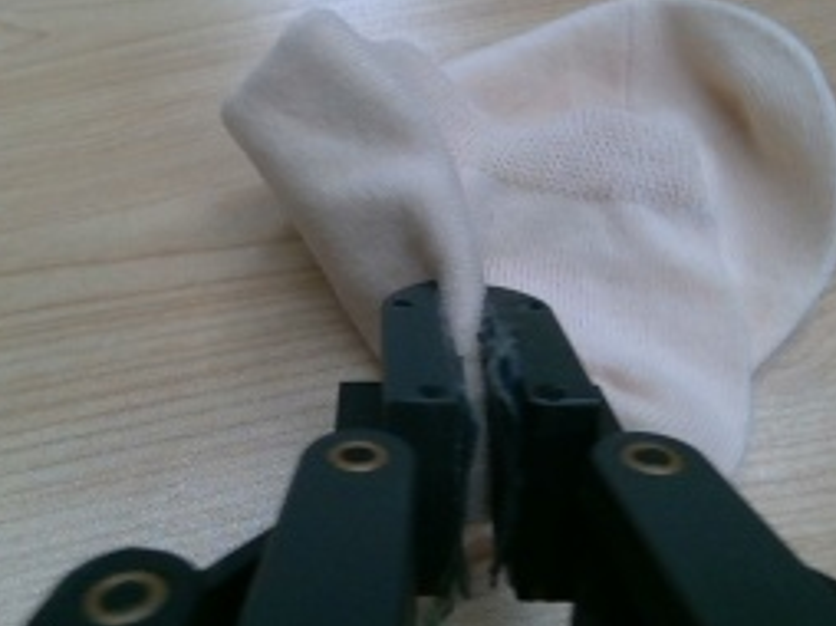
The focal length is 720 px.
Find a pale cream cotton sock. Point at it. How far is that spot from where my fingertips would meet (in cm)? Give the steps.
Where the fingertips would meet: at (449, 383), depth ≈ 11.4 cm
Pale cream cotton sock: at (603, 169), depth ≈ 11.7 cm
Ahead = object depth - fingertip depth = 11.7 - 11.4 = 0.3 cm
Right of the fingertips ≈ 2.6 cm
Down from the fingertips ≈ -3.5 cm
Total distance = √(ahead² + right² + down²) = √(0.3² + 2.6² + (-3.5)²) = 4.4 cm
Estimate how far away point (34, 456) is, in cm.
10.7
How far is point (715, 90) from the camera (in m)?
0.125
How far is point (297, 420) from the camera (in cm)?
11.2
